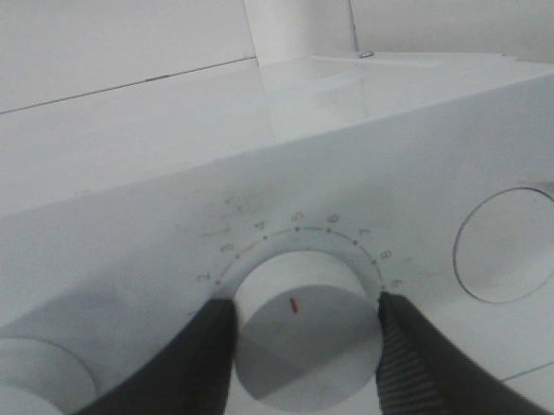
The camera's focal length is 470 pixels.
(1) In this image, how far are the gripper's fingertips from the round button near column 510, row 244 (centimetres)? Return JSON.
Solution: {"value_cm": 6.3}
